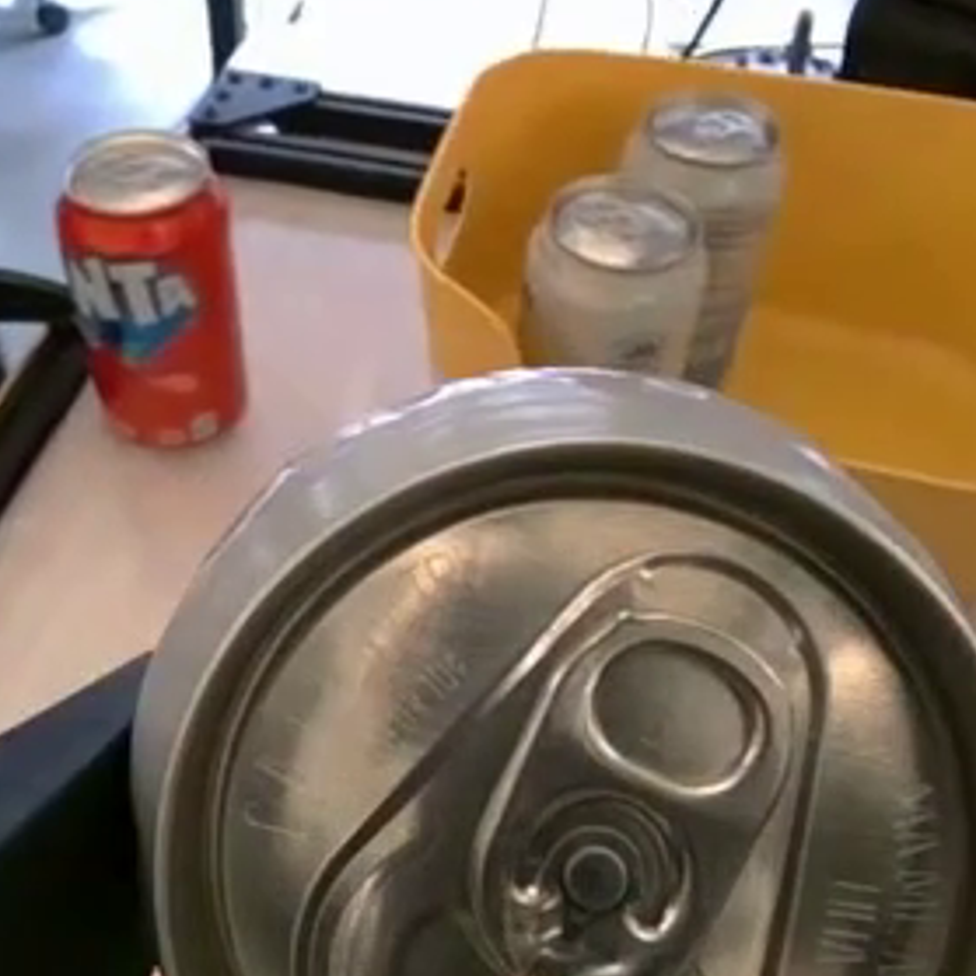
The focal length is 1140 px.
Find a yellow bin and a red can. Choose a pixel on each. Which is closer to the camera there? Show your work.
Yellow bin: pixel (974, 222), depth ≈ 50.1 cm
Red can: pixel (145, 218), depth ≈ 41.5 cm
Depths: 41.5 < 50.1
Closer: red can
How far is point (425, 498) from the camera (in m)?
0.076
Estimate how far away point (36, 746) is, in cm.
8.3
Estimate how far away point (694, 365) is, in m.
0.479
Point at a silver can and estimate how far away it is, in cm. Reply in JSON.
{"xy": [585, 788], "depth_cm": 7.3}
